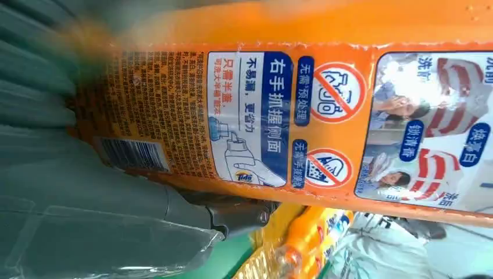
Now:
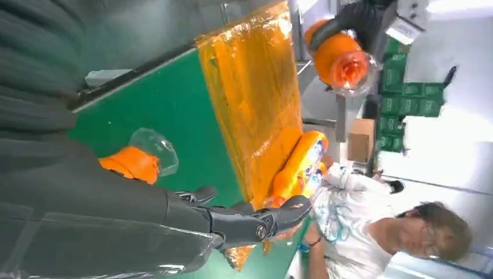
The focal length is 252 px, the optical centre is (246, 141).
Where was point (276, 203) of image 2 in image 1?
[287, 255]
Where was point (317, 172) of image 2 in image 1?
[343, 219]
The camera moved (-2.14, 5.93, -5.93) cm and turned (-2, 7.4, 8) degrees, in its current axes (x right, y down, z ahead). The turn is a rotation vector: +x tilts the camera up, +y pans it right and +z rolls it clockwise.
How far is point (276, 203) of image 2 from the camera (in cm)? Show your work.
Match in image 1: (287, 255)
Lens distortion: small
Without the rotation = (287, 255) rotated by (2, -7.4, -8) degrees = (268, 239)
Disparity in y = 239 − 203 = 36 px
Pixels from centre = 239 − 141 = 98 px
Depth = (focal length × move down − pixels from centre × move ahead) ÷ disparity = (252 × 5.93 − 98 × (-5.93)) ÷ 36 = (1494.36 − (-581.14)) ÷ 36 = 2075.5 ÷ 36 = 57.7 cm
